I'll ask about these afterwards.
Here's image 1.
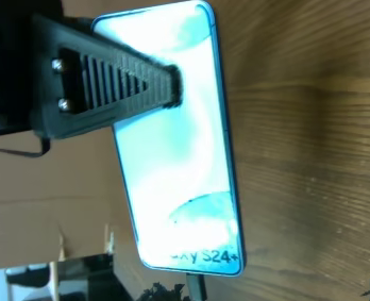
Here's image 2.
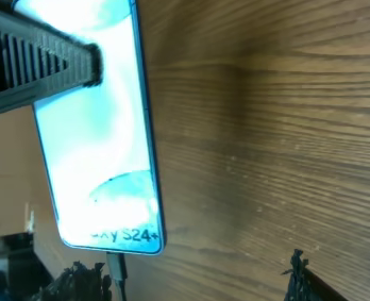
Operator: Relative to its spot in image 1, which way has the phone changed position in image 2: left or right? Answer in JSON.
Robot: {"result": "left"}
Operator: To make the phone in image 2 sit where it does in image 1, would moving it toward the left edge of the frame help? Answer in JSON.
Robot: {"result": "no"}
